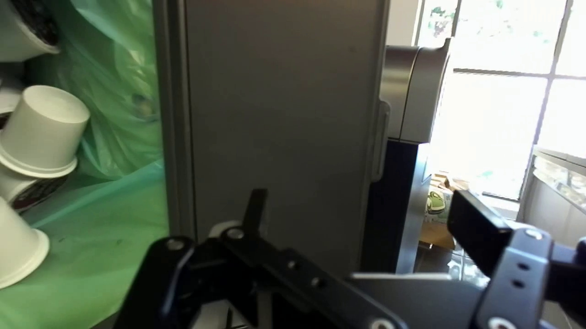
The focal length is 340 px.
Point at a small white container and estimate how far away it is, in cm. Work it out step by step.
Pixel: (41, 133)
Endpoints: (30, 176), (54, 87)
Size in pixels = √((54 − 30)² + (176 − 87)²) = 92 px
Physical size ≈ 6.2 cm
Distance from the camera = focal length × physical size / size in pixels = 340 × 6.2 / 92 = 22.9 cm
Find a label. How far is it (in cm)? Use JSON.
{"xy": [39, 191], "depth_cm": 24.1}
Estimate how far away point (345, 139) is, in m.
0.19
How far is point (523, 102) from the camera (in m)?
3.10
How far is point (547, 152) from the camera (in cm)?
115.1
